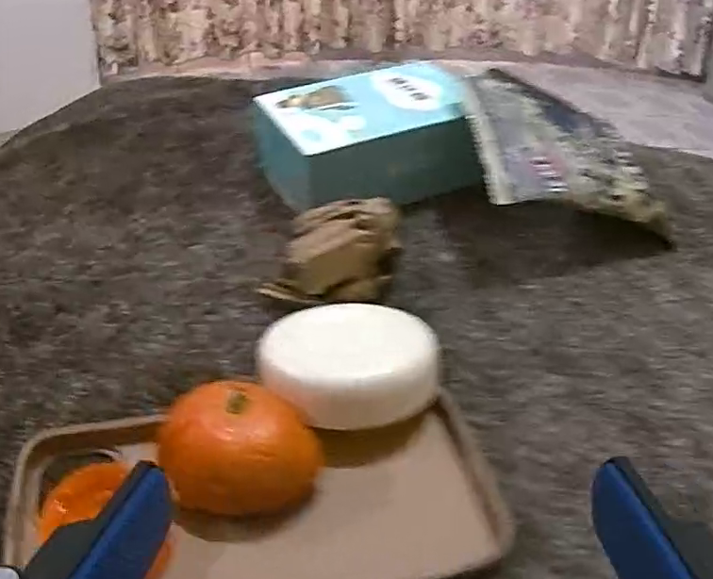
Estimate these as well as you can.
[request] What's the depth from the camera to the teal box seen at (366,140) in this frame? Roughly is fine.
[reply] 258 mm
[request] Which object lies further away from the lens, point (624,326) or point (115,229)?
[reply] point (115,229)
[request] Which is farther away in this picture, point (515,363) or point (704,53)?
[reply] point (704,53)
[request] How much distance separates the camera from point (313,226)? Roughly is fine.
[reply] 224 mm
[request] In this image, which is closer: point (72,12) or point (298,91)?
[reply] point (298,91)
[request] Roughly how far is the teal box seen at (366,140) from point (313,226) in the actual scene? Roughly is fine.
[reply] 59 mm
